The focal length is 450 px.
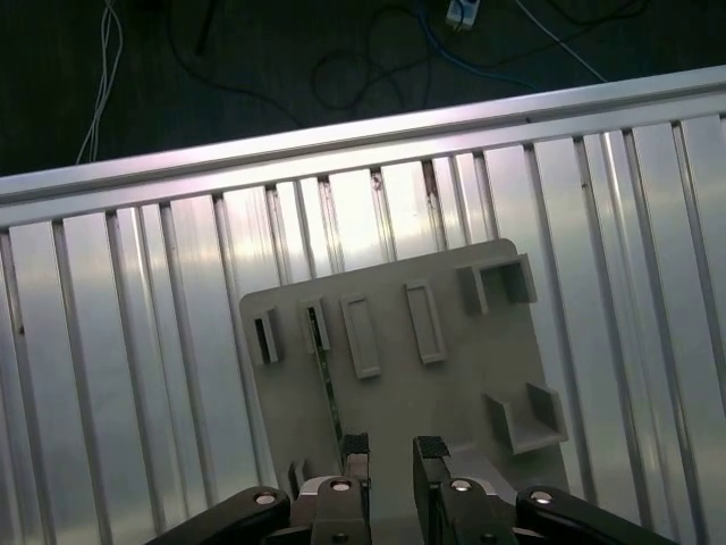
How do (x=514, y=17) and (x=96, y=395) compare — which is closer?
(x=96, y=395)

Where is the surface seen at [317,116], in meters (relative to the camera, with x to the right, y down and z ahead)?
(-0.115, -0.425, 1.172)

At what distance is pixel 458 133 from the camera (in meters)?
0.342

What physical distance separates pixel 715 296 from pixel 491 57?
1.055 metres

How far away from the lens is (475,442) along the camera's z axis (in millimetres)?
325

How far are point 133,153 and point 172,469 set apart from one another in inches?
41.54

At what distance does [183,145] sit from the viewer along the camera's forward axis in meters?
1.162

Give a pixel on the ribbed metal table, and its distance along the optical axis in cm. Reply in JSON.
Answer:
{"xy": [114, 375], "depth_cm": 32.7}

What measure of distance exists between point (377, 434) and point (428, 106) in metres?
1.047

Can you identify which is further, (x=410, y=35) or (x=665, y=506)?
(x=410, y=35)

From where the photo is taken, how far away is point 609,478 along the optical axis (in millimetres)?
335

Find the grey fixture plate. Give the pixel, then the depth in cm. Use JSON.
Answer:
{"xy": [454, 386], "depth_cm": 32.5}

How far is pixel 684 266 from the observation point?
34.3 centimetres

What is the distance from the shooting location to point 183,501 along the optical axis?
32.6 centimetres

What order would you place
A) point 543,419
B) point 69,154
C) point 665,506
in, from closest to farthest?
point 543,419 → point 665,506 → point 69,154

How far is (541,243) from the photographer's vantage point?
1.122 ft

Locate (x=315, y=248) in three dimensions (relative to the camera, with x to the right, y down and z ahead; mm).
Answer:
(-34, -23, 335)

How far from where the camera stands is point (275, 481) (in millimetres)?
327

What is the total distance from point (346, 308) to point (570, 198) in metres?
0.191
